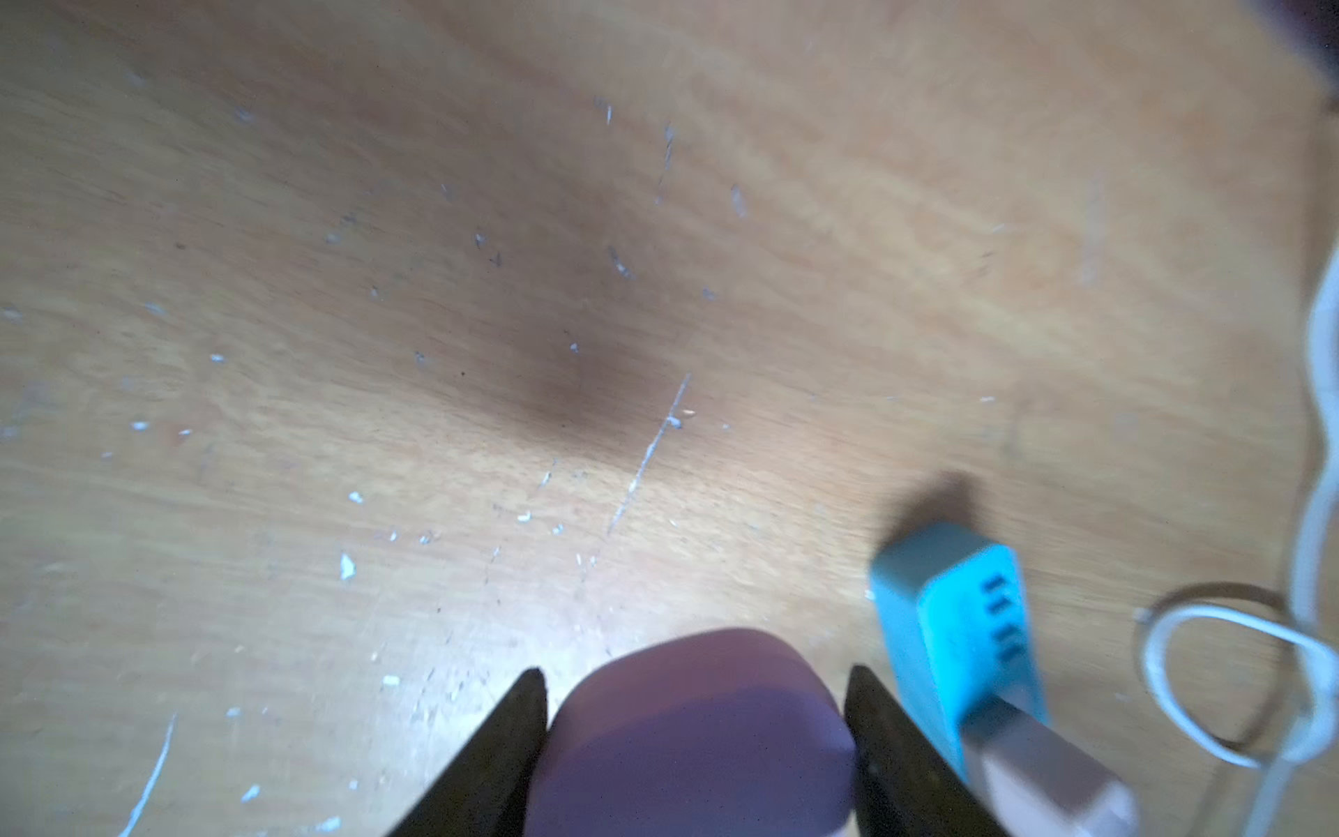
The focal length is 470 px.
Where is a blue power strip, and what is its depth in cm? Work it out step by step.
Pixel: (946, 582)
Opposite edges: (893, 667), (1029, 632)
Span in the image = √((1029 − 893)² + (667 − 632)²) = 140 px
Physical span ≈ 5.7 cm
Depth = focal length × physical span / span in the image = 470 × 5.7 / 140 = 19.1 cm
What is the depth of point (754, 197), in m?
0.178
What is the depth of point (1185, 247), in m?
0.253
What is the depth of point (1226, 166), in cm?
25.8
